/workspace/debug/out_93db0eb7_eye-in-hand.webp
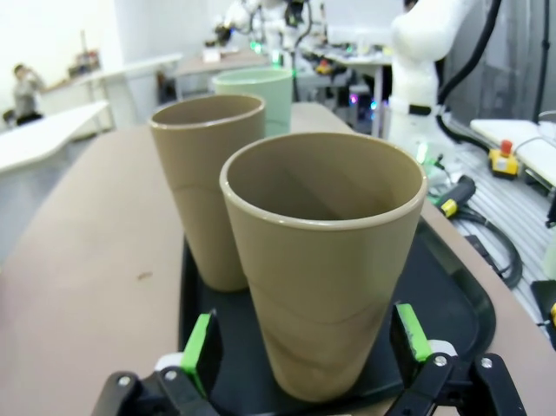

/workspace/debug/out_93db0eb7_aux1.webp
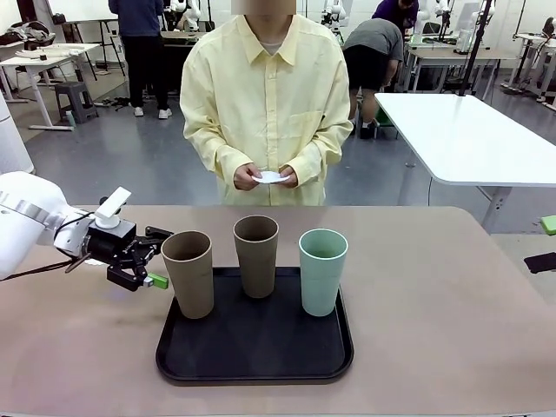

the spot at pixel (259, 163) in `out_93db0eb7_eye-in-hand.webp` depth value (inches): 6.1
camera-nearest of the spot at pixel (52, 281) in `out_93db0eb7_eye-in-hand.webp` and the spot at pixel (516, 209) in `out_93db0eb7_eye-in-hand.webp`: spot at pixel (52, 281) in `out_93db0eb7_eye-in-hand.webp`
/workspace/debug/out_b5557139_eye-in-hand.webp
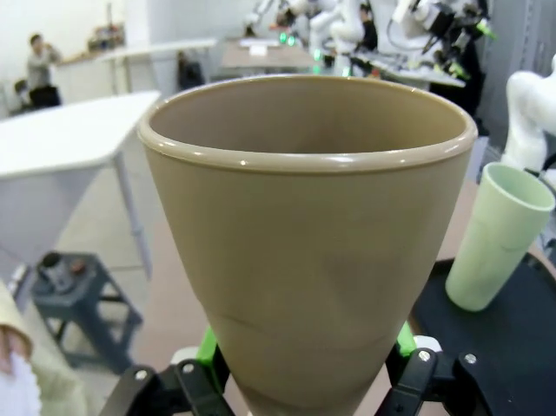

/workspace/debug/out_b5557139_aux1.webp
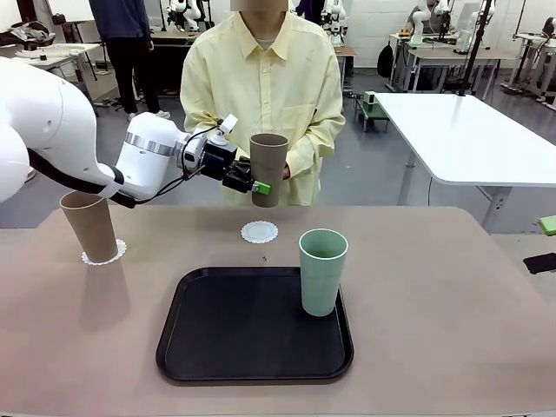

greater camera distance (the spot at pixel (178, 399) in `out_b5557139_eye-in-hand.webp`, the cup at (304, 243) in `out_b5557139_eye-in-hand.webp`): spot at pixel (178, 399) in `out_b5557139_eye-in-hand.webp`
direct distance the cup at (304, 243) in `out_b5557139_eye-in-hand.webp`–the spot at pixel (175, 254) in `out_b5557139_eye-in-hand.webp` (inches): 14.5
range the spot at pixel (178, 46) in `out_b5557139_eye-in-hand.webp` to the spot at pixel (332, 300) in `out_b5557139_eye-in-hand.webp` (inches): 122.3
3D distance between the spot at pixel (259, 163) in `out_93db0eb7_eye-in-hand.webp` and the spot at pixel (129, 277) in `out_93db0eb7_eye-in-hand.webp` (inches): 9.0
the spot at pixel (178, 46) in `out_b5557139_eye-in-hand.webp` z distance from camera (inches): 101.4
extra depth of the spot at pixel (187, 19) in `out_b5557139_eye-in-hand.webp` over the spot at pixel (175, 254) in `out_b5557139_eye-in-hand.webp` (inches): 129.2
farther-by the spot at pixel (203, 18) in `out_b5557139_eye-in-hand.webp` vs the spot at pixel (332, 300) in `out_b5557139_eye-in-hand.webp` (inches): 143.4
